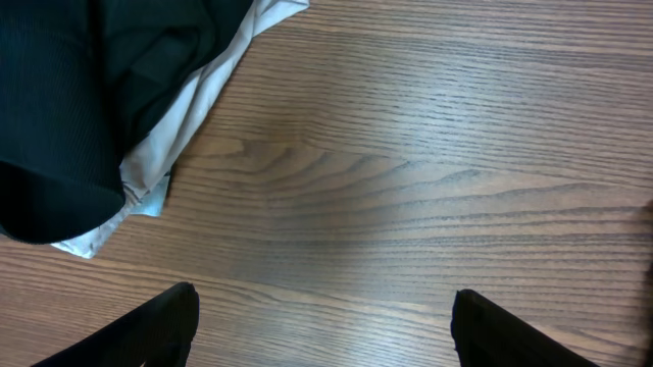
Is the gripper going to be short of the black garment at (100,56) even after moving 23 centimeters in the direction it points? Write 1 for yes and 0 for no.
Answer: 0
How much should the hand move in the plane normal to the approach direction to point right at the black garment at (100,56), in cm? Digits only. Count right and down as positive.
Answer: -10.6, -5.8
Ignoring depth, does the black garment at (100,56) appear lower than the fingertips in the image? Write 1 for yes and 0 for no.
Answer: 0
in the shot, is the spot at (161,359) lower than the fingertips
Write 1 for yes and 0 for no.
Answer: 1
